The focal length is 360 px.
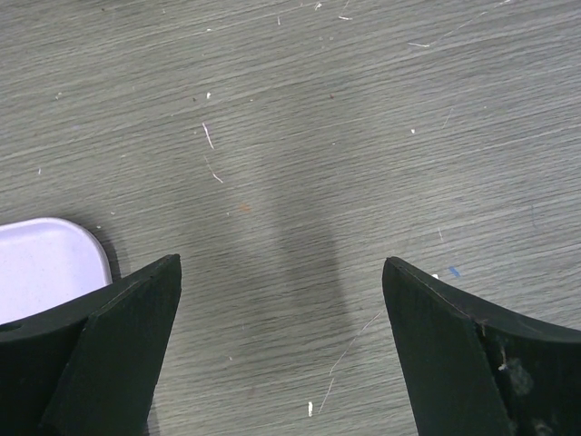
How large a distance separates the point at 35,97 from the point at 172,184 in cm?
10.3

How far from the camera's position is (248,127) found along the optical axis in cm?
21.4

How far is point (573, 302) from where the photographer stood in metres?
0.202

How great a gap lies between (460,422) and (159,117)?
20.9 cm

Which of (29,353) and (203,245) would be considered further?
(203,245)

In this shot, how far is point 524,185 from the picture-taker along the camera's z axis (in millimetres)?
206

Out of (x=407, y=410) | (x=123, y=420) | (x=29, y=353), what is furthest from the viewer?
(x=407, y=410)

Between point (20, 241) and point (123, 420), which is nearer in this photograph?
point (123, 420)

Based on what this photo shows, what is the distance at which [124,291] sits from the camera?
10.2 cm

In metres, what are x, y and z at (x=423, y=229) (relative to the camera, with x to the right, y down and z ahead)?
(0.080, 0.004, 0.207)

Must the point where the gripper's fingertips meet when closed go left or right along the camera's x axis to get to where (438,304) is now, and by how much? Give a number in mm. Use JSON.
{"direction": "right", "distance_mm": 43}

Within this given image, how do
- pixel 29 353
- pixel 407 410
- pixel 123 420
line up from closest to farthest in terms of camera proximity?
1. pixel 29 353
2. pixel 123 420
3. pixel 407 410

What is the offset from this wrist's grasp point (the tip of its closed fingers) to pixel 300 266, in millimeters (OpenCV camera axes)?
(11, 8, 59)

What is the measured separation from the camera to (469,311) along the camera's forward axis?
8.6 cm

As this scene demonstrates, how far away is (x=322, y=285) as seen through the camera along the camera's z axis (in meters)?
0.207

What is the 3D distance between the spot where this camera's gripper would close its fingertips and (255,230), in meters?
0.064

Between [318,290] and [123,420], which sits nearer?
[123,420]

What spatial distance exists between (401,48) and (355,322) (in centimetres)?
16.6

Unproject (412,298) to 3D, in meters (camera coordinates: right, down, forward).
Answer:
(0.041, 0.025, 0.114)

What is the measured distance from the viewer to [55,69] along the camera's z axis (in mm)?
219

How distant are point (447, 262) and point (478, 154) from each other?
0.066 m

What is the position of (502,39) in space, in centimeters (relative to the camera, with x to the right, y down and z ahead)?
(13.0, -11.0, 21.2)

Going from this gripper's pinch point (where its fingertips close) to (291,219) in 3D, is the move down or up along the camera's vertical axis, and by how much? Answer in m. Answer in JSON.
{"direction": "up", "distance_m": 0.019}

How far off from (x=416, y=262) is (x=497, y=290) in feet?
0.160

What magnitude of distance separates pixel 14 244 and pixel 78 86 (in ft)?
0.340

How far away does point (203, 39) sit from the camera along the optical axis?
218mm

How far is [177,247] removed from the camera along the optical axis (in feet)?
0.692
